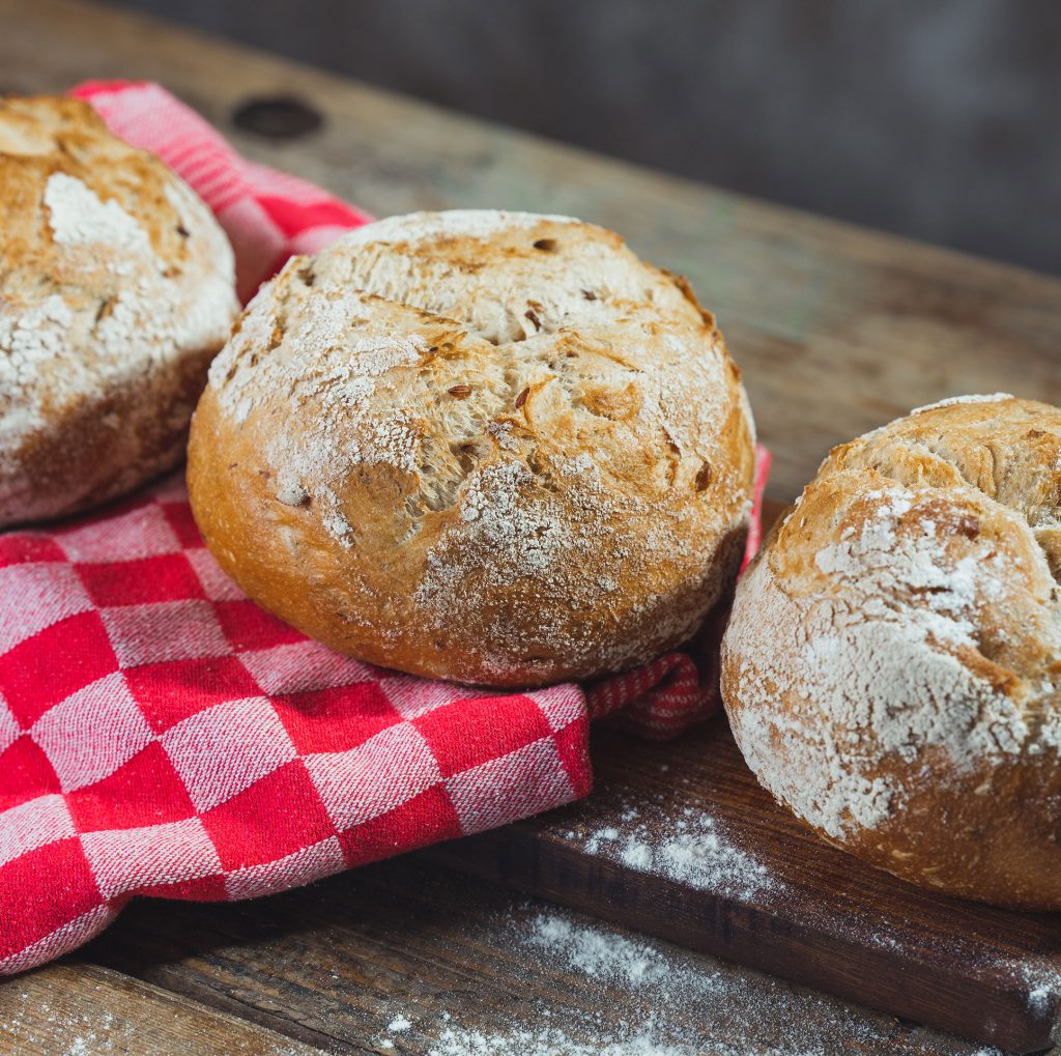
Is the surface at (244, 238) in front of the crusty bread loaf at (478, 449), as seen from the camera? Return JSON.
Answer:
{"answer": false}
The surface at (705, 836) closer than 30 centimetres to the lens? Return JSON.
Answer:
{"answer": false}
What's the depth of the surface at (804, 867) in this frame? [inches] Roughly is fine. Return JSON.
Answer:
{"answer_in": 22}
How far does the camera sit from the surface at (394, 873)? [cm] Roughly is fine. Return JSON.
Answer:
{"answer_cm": 59}
